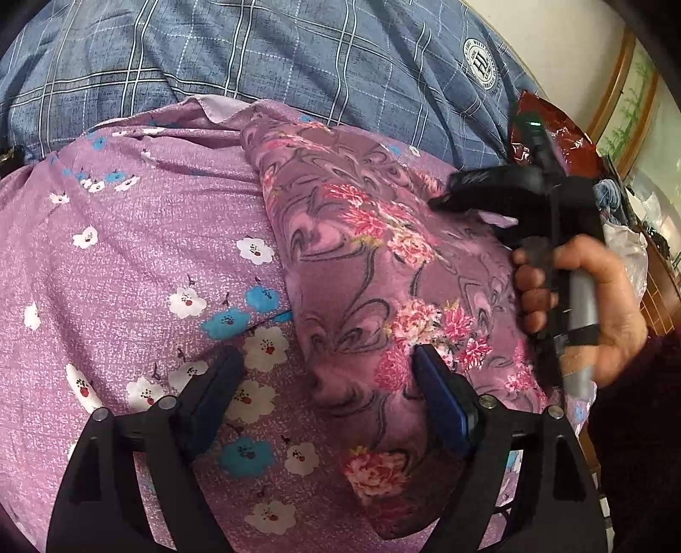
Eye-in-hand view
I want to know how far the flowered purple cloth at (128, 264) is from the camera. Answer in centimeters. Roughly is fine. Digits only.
12
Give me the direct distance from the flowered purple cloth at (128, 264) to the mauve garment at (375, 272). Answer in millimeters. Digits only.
136
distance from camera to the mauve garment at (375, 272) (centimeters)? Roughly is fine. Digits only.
11
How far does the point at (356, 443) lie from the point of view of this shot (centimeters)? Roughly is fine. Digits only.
9
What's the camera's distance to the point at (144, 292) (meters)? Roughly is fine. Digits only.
0.12
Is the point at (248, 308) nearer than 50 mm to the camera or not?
no
